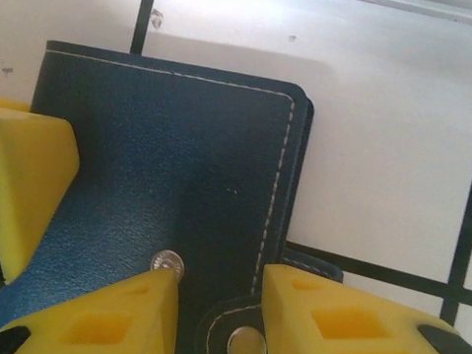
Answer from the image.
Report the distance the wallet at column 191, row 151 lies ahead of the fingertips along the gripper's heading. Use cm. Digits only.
2.1
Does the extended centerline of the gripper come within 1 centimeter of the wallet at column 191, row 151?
Nope
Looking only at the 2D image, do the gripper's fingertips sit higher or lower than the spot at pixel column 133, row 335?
Higher
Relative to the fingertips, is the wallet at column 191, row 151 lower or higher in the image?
Higher
